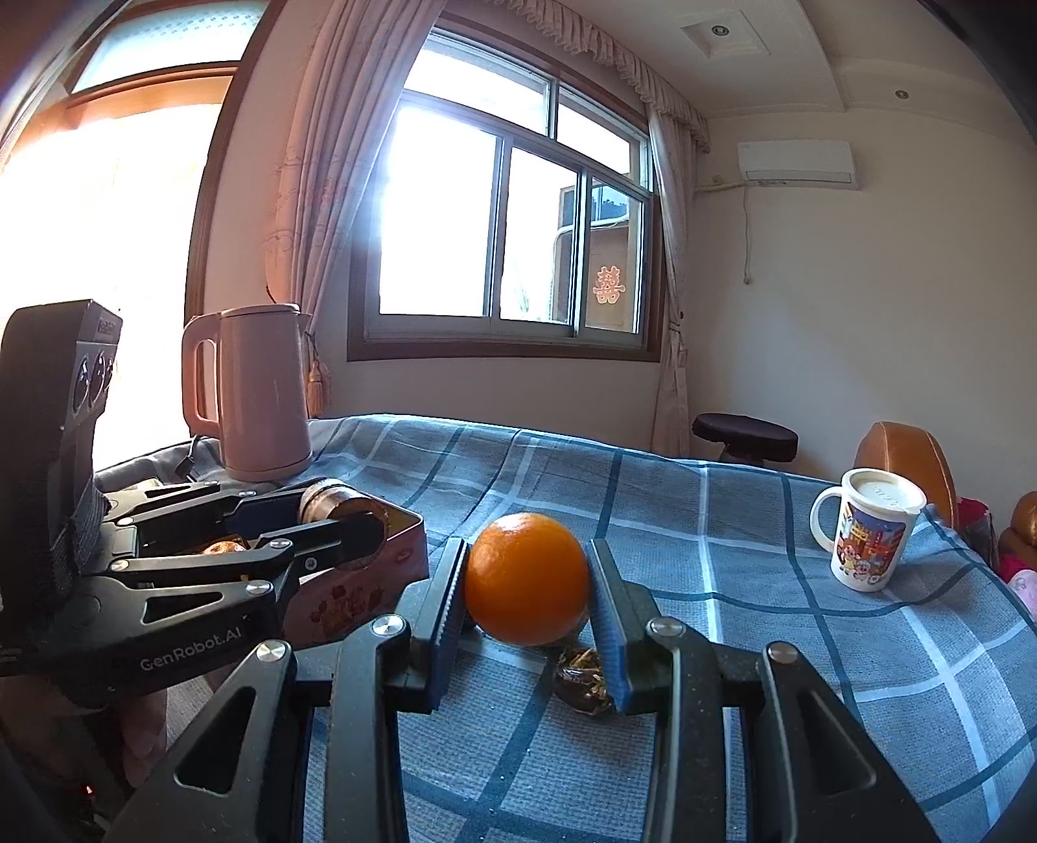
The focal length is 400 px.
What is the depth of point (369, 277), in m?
1.164
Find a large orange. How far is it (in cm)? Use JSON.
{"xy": [527, 596], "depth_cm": 9.5}
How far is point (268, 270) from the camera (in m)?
0.907
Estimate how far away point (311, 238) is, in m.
0.907
